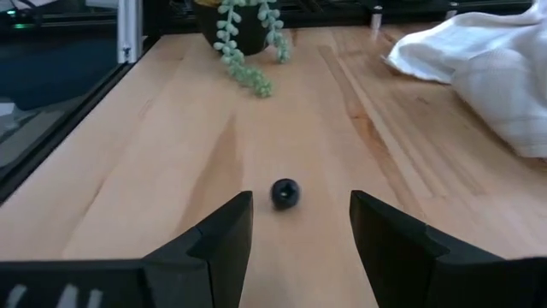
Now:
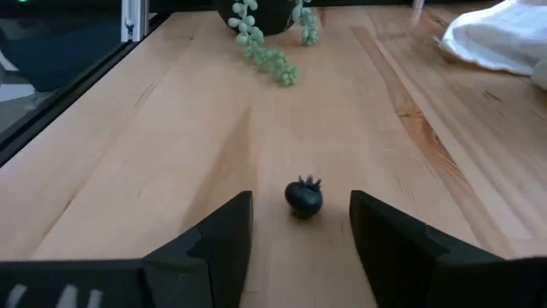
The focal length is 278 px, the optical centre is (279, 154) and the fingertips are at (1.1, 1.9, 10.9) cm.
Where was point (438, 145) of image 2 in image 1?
[377, 137]
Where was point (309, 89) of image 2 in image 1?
[282, 99]
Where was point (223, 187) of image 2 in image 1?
[215, 188]
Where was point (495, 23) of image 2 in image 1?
[431, 42]
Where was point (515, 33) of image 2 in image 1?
[443, 51]
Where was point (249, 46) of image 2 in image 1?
[232, 65]
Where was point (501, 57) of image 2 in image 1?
[433, 70]
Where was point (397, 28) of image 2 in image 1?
[355, 47]
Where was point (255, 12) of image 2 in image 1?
[236, 37]
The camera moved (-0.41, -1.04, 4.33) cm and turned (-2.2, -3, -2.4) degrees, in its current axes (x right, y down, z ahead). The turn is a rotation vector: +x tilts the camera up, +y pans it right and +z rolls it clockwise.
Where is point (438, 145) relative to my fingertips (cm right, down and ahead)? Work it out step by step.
Same point in image 1: (377, 137)
Lens distortion: small
With the camera's turn undone = (377, 137) rotated by (2.2, 3, 2.4) degrees = (395, 130)
Shift in x = 395 - 438 = -43 px
Pixels from centre = 395 - 279 = 116 px
Depth = (focal length × move right - pixels from centre × move ahead) / shift = (278 × (-0.41) - 116 × 4.33) / (-43) = (-113.98 - 502.28) / (-43) = -616.26 / (-43) = 14.3 cm
Right of the camera = (x - centre x) × depth / focal length = (438 - 279) × 14.3 / 278 = 8.2 cm
Down from the camera = (y - centre y) × depth / focal length = (145 - 154) × 14.3 / 278 = -0.5 cm
From the fingertips = (right, down, depth) - fingertips = (8.2, -0.5, 14.3) - (1.1, 1.9, 10.9) = (7.1, -2.4, 3.4) cm
Is that point where the fingertips would close? no
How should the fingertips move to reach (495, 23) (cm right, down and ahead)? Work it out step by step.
Same point in image 1: (431, 42)
Lens distortion: small
With the camera's turn undone = (431, 42) rotated by (2.2, 3, 2.4) degrees = (458, 33)
Shift in x = 458 - 495 = -37 px
Pixels from centre = 458 - 279 = 179 px
Depth = (focal length × move right - pixels from centre × move ahead) / shift = (278 × (-0.41) - 179 × 4.33) / (-37) = (-113.98 - 775.07) / (-37) = -889.05 / (-37) = 24.0 cm
Right of the camera ≈ 18.9 cm
Down from the camera ≈ -11.4 cm
From the fingertips = (right, down, depth) - fingertips = (18.9, -11.4, 24.0) - (1.1, 1.9, 10.9) = (17.8, -13.3, 13.1) cm
Is that point where the fingertips would close? no
